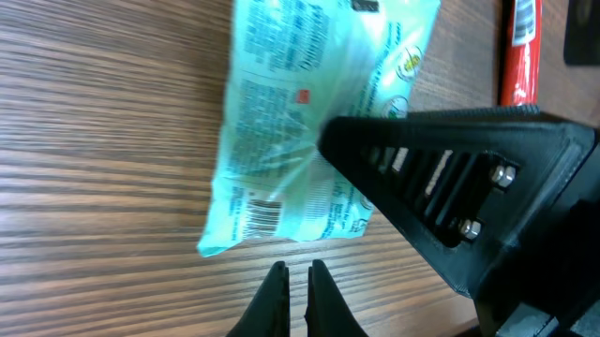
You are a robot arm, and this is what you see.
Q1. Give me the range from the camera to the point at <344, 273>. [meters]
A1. About 0.218 m from the camera.

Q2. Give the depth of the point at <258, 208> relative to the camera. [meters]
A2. Roughly 0.125 m.

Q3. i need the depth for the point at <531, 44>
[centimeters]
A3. 18.8 cm.

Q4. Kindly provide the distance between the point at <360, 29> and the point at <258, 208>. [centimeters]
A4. Roughly 7.7 cm.

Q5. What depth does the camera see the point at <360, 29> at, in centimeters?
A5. It's roughly 10.2 cm from the lens.

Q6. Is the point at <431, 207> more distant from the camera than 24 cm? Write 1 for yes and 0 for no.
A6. 0

